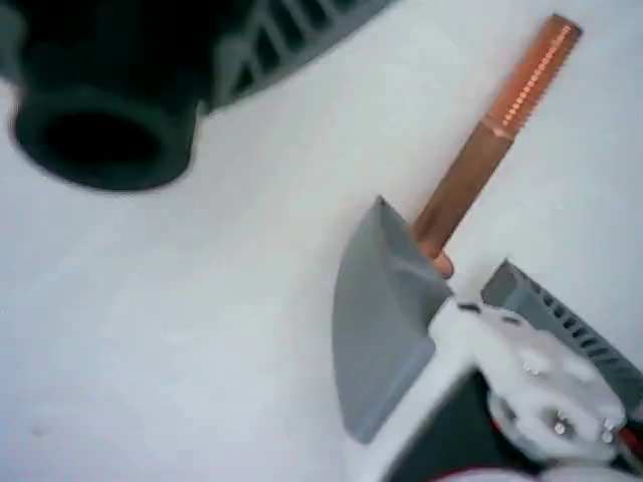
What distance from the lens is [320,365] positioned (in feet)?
0.78

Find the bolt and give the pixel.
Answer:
(502, 121)

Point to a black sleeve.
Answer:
[90,131]
